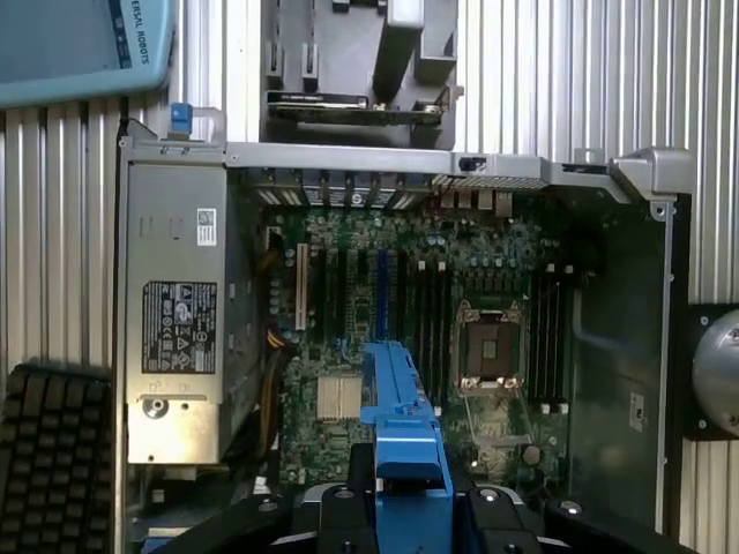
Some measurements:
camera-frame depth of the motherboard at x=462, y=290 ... 47.9 centimeters.
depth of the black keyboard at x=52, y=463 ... 44.5 centimeters.
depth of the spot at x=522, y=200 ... 47.9 centimeters.
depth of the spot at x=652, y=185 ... 33.6 centimeters.
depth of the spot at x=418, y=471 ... 10.6 centimeters.
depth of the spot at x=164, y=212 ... 31.1 centimeters.
